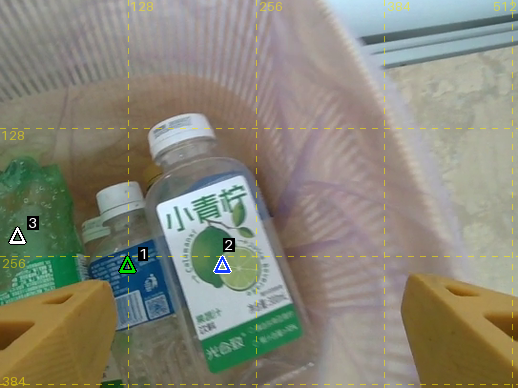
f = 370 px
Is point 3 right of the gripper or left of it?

left

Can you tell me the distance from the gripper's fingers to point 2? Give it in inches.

4.3

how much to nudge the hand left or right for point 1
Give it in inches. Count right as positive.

-3.0

